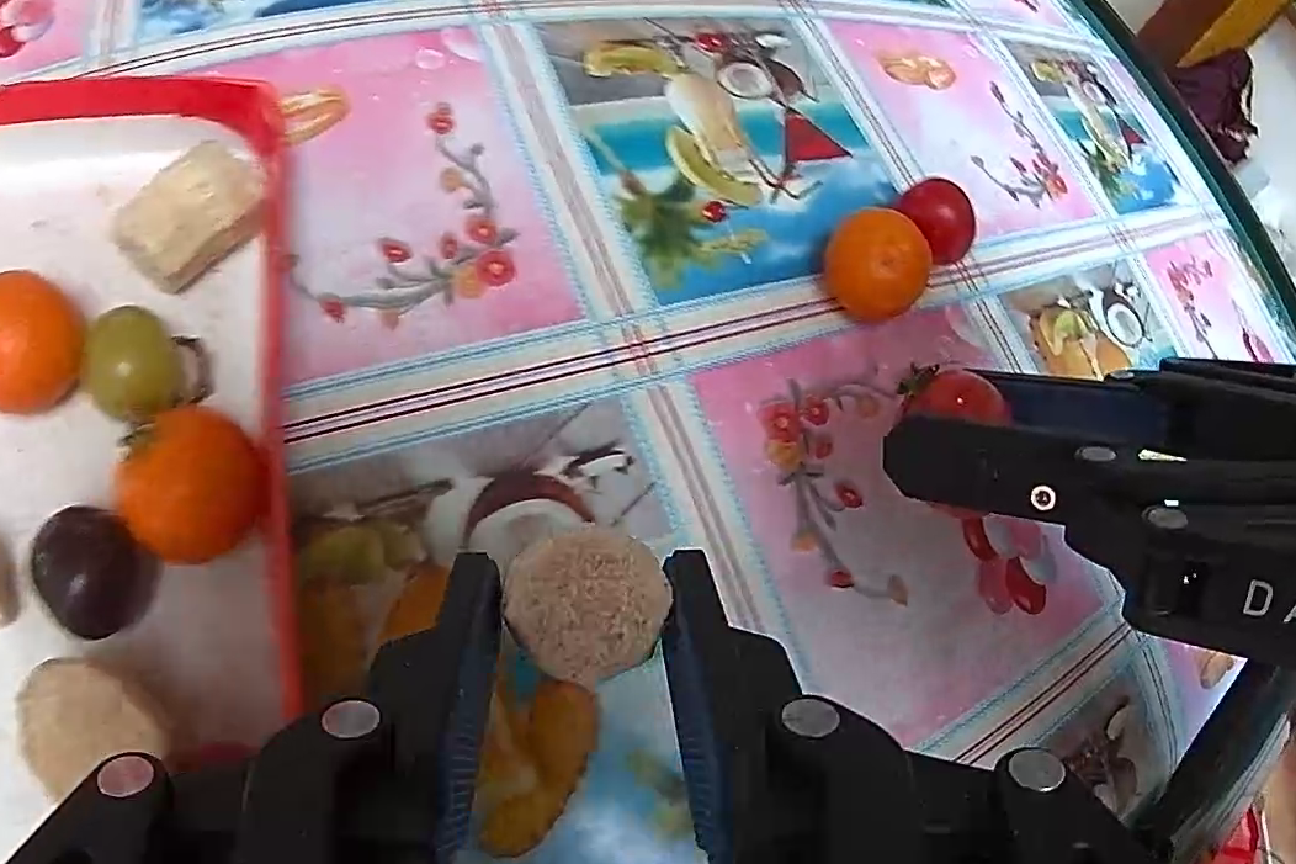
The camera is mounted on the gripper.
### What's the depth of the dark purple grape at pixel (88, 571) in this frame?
Around 13 cm.

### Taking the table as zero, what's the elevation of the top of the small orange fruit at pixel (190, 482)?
Its top is 3 cm up.

